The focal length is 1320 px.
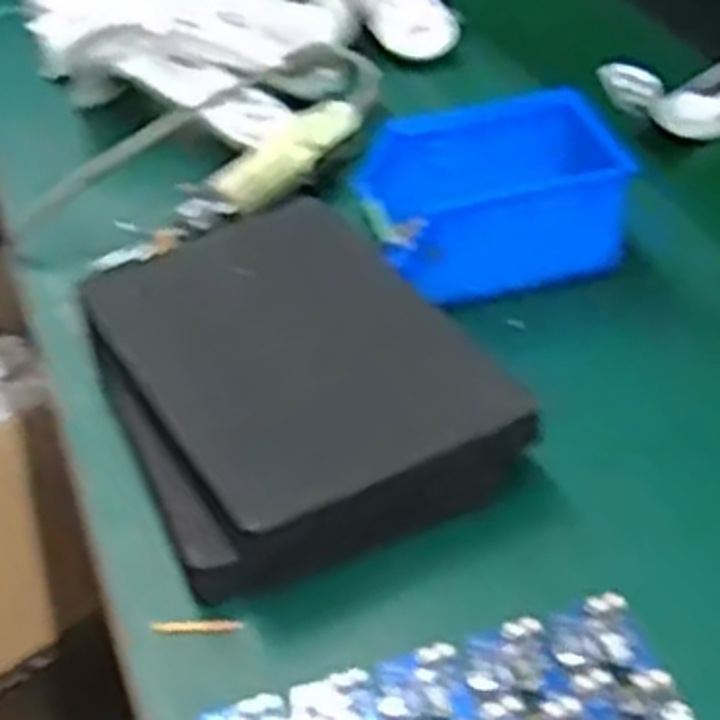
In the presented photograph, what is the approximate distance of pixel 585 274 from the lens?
765 millimetres

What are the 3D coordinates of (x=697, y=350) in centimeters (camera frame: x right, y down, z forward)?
(18.3, -0.5, 71.3)

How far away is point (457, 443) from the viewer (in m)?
0.595

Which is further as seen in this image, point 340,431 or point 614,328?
point 614,328

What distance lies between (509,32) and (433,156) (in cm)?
41.4

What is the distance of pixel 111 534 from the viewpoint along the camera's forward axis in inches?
25.61

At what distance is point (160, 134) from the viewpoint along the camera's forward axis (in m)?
0.897

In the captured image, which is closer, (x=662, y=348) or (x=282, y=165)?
(x=662, y=348)

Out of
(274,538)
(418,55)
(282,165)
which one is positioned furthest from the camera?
(418,55)

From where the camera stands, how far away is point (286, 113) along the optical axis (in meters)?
0.939

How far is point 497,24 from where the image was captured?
3.797 feet

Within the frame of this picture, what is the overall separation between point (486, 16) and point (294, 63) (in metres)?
0.263

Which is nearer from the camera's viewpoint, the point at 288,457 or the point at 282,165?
the point at 288,457

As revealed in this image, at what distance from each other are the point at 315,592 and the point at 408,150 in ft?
0.999

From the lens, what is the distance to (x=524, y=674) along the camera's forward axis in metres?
0.535

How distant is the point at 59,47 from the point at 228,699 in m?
0.636

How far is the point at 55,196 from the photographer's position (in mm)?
863

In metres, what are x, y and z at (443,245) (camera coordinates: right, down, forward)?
(0.046, -0.062, 0.727)

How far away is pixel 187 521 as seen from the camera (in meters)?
0.606

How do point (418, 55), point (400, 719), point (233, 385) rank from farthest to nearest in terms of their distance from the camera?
1. point (418, 55)
2. point (233, 385)
3. point (400, 719)

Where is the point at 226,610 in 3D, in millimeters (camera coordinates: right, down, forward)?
(-60, 113, 592)

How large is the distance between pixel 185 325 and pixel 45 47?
43.1 centimetres

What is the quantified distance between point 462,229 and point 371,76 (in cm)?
27.9
